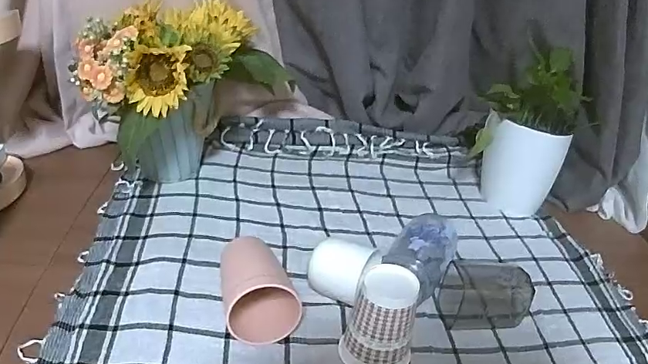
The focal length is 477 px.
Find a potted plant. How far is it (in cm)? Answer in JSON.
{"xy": [529, 156], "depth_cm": 63.9}
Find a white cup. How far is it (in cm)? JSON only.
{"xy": [340, 269], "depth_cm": 48.4}
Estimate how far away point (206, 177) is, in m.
0.727
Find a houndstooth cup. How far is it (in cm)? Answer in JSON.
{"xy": [379, 326], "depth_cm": 40.6}
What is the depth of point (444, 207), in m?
0.707
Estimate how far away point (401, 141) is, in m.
0.824
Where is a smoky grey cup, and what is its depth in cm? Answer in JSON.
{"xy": [487, 295], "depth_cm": 46.0}
